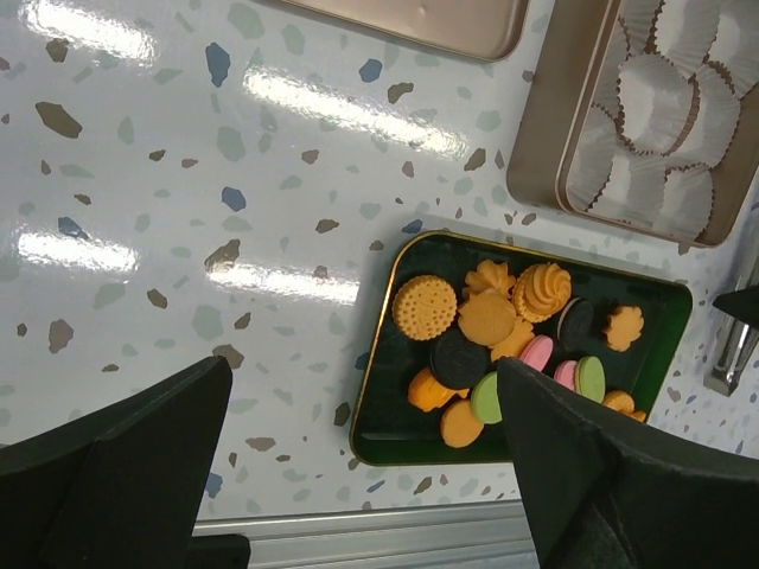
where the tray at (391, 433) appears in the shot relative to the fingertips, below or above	Below.
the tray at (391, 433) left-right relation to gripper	Right.
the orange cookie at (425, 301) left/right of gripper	Right.
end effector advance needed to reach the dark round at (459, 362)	0.104 metres.
